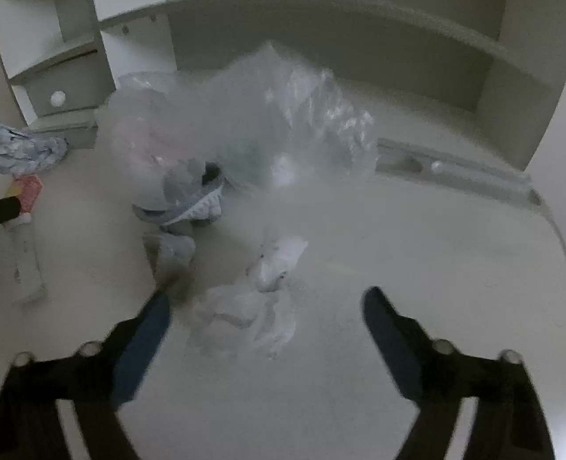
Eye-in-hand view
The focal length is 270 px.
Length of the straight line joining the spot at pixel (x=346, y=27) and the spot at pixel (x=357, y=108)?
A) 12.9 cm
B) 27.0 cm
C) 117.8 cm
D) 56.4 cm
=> A
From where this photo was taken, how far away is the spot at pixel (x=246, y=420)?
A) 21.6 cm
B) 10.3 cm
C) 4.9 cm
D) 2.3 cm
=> B
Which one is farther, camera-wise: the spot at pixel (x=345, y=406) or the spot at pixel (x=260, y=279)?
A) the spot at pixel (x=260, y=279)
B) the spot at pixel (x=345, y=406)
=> A
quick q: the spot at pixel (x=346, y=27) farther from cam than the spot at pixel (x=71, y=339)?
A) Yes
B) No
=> A
